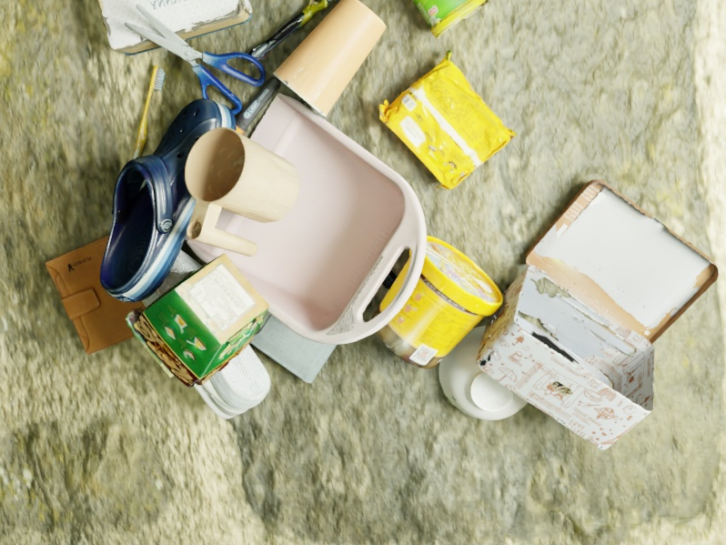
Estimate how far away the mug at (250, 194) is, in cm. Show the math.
Opposite edges: (240, 132), (240, 254)
Actual size ≈ 13.4 cm
Size in pixels = 254 - 132 = 122 px
Focal length ≈ 830 px
Distance = focal length * actual size / size in pixels = 830 * 13.4 / 122 = 91.2 cm
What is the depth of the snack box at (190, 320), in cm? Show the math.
Opposite edges: (156, 358), (247, 279)
Actual size ≈ 13.3 cm
Size in pixels = sqrt((247 - 156)^2 + (358 - 279)^2) = 121 px
Distance = focal length * actual size / size in pixels = 830 * 13.3 / 121 = 91.2 cm
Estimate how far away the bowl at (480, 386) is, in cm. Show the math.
Opposite edges: (467, 334), (511, 416)
Actual size ≈ 10.9 cm
Size in pixels = sqrt((511 - 467)^2 + (416 - 334)^2) = 93 px
Distance = focal length * actual size / size in pixels = 830 * 10.9 / 93 = 97.3 cm
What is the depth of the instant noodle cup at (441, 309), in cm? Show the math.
Opposite edges: (471, 260), (397, 355)
Actual size ≈ 13.8 cm
Size in pixels = sqrt((471 - 397)^2 + (355 - 260)^2) = 120 px
Distance = focal length * actual size / size in pixels = 830 * 13.8 / 120 = 95.5 cm
